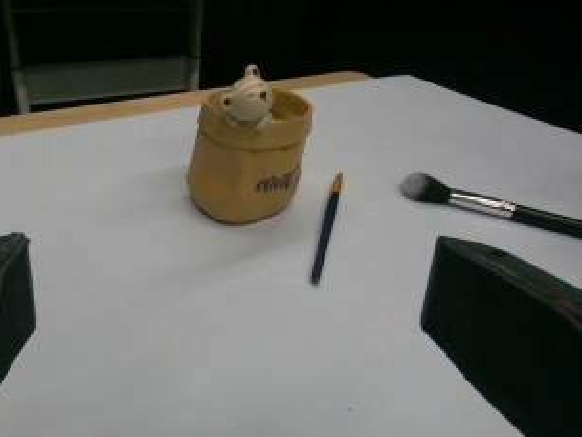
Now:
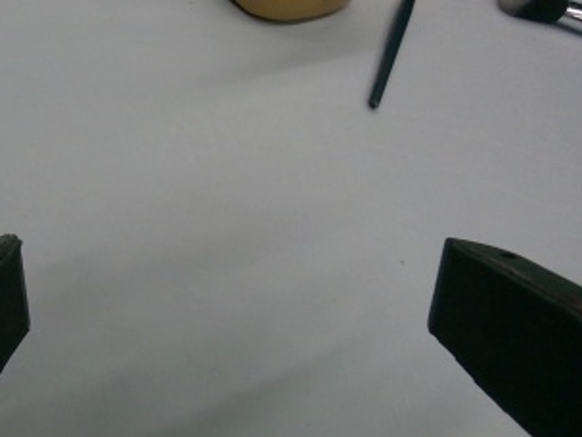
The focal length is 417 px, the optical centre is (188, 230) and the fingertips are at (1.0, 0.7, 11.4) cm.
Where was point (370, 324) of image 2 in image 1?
out of view
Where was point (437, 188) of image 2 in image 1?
[372, 345]
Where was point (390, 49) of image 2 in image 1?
[323, 235]
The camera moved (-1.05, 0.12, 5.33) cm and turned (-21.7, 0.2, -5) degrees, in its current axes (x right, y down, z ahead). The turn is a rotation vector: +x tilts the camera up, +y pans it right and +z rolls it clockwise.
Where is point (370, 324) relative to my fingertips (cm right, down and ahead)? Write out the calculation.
Same point in image 1: out of view, so can't triangulate
Depth ≈ 13.8 cm
Right of the camera = (x − centre x) × depth ÷ focal length = (370 − 188) × 13.8 ÷ 417 = 6.0 cm
Down from the camera = (y − centre y) × depth ÷ focal length = (324 − 230) × 13.8 ÷ 417 = 3.1 cm
Offset = (right, down, depth) − fingertips = (6.0, 3.1, 13.8) − (1.0, 0.7, 11.4) = (5.0, 2.4, 2.4) cm
Between the fingers? no
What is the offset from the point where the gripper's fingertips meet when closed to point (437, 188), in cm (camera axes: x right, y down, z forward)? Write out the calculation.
Same point in image 1: (372, 345)
Lens distortion: small
Without the rotation = (372, 345) rotated by (21.7, -0.2, 5) degrees = (360, 199)
Parallax in x = 360 − 437 = -77 px
Pixels from centre = 360 − 188 = 172 px
Depth = (focal length × move right − pixels from centre × move ahead) ÷ parallax = (417 × (-1.05) − 172 × 5.33) ÷ (-77) = (-437.85 − 916.76) ÷ (-77) = -1354.61 ÷ (-77) = 17.6 cm
Right of the camera = (x − centre x) × depth ÷ focal length = (437 − 188) × 17.6 ÷ 417 = 10.5 cm
Down from the camera = (y − centre y) × depth ÷ focal length = (188 − 230) × 17.6 ÷ 417 = -1.8 cm
Offset = (right, down, depth) − fingertips = (10.5, -1.8, 17.6) − (1.0, 0.7, 11.4) = (9.5, -2.5, 6.2) cm
Between the fingers? no
